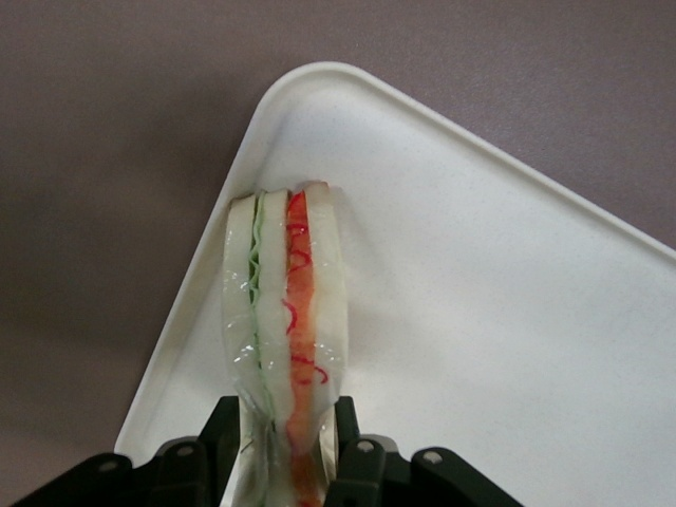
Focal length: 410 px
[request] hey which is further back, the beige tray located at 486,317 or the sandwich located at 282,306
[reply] The beige tray
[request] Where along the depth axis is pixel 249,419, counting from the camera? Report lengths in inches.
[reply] About 5.7in
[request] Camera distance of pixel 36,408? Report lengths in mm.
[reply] About 239mm
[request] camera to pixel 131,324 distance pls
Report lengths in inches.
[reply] About 8.7in
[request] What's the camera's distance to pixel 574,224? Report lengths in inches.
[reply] About 7.6in
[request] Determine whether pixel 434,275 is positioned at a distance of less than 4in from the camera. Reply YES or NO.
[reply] NO
